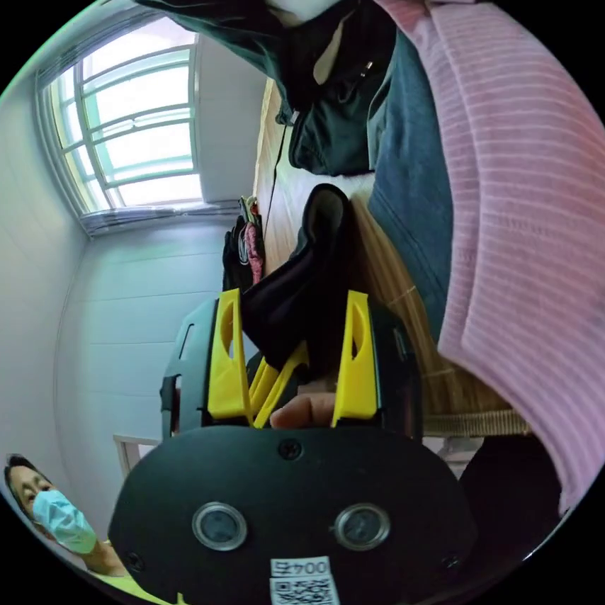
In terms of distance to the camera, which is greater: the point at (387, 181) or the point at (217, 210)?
point at (217, 210)
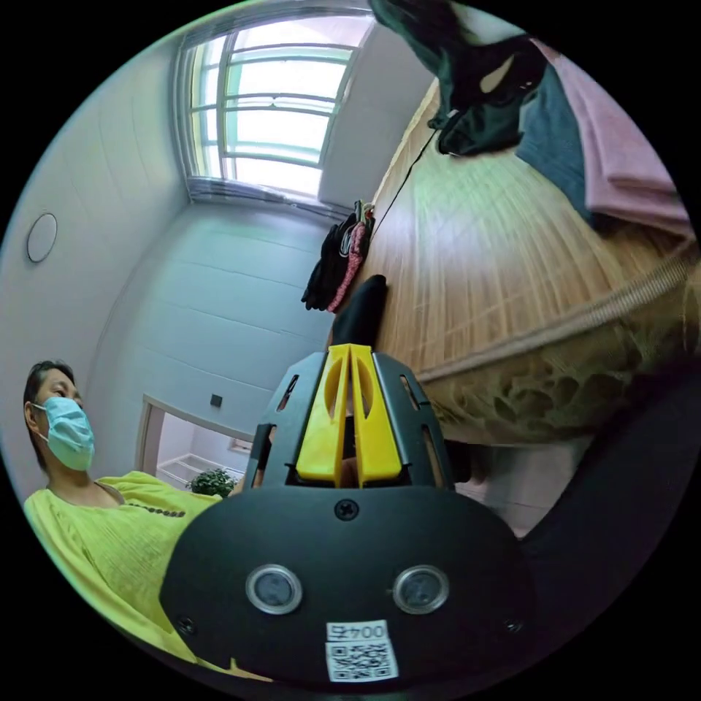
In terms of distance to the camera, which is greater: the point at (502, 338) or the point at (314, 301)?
point at (314, 301)
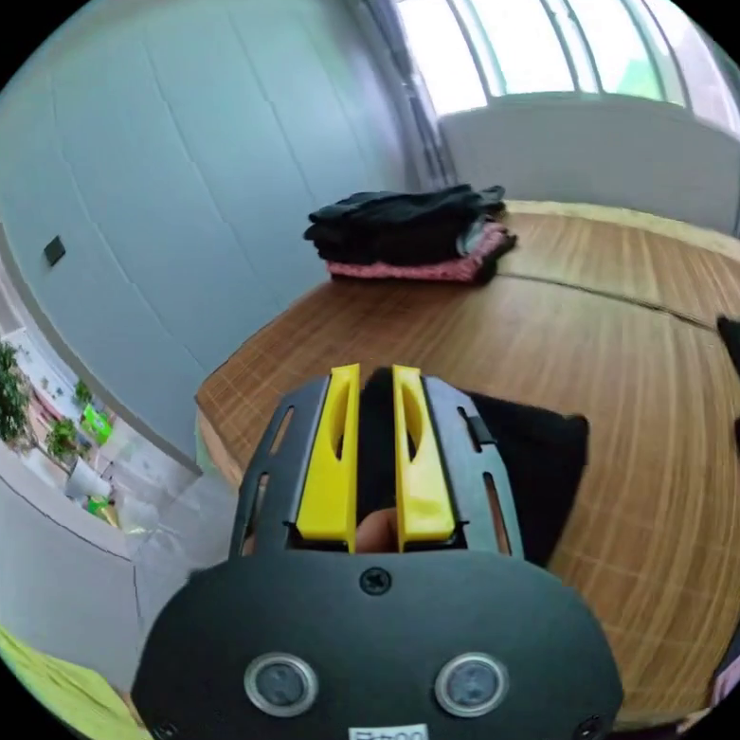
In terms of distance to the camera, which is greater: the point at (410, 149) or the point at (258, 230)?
point at (410, 149)
